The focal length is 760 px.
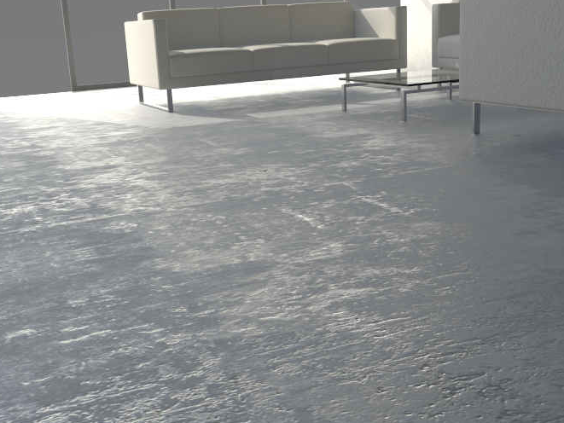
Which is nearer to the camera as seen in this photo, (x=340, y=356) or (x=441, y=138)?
(x=340, y=356)

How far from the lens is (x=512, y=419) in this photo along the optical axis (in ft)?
3.38

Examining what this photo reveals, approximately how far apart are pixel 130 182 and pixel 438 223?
48.2 inches

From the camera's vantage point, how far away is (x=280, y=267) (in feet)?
5.61

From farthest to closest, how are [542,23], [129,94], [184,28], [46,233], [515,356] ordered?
[129,94] > [184,28] > [542,23] > [46,233] > [515,356]

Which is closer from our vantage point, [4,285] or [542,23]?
[4,285]

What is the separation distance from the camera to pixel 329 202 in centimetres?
229

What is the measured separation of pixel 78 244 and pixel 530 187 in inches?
53.7

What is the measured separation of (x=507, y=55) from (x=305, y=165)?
0.94m

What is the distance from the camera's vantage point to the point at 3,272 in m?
1.77

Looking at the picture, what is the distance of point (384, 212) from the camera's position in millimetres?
2139

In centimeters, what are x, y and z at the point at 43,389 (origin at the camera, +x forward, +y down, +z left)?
(118, 28, 38)

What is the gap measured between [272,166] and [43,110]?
3.16m

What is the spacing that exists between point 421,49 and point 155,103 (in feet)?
8.94

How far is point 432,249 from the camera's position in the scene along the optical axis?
5.86 ft

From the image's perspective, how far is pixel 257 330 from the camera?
1364mm

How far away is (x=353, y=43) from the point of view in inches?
211

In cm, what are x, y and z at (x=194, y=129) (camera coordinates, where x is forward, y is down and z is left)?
(407, -44, 47)

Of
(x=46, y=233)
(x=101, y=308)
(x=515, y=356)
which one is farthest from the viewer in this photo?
(x=46, y=233)

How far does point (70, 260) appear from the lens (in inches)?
72.3

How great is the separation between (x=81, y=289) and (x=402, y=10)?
14.3ft

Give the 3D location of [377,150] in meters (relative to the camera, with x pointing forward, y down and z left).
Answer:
(3.13, -0.25, -0.39)

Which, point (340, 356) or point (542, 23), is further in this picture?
point (542, 23)
